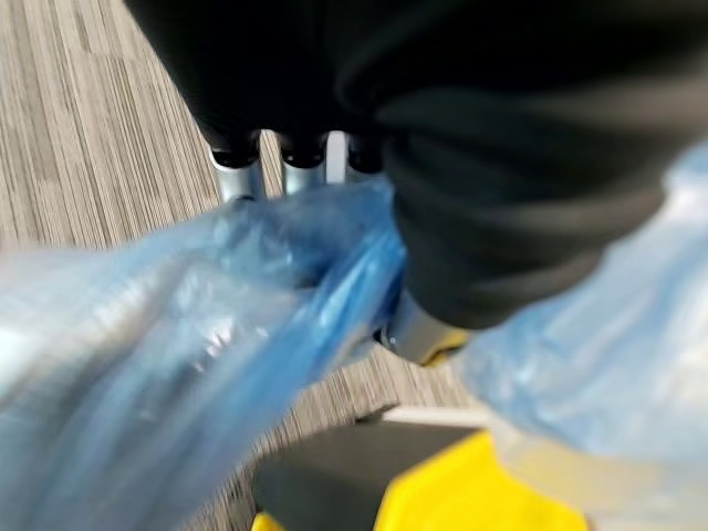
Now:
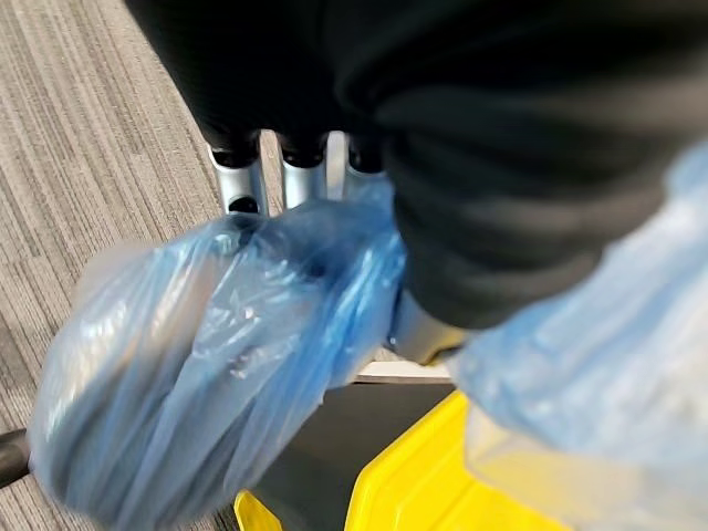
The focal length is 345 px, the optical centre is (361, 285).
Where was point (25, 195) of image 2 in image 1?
[113, 221]
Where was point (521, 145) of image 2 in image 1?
on the gripper
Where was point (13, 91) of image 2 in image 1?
[117, 137]
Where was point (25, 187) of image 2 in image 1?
[115, 215]
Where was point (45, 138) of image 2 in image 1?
[137, 177]
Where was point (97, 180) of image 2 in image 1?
[173, 215]
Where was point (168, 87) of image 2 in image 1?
hidden
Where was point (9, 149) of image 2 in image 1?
[106, 183]
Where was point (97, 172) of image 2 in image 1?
[174, 208]
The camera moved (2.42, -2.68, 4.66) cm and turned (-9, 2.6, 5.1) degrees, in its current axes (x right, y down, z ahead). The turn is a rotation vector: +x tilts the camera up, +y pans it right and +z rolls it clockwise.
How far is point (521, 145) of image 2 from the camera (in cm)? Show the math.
Same point in image 1: it moves with the camera, so can't triangulate
Depth: about 4.9 cm
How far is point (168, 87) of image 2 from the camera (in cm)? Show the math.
Same point in image 1: hidden, so can't triangulate
Depth: about 57.8 cm
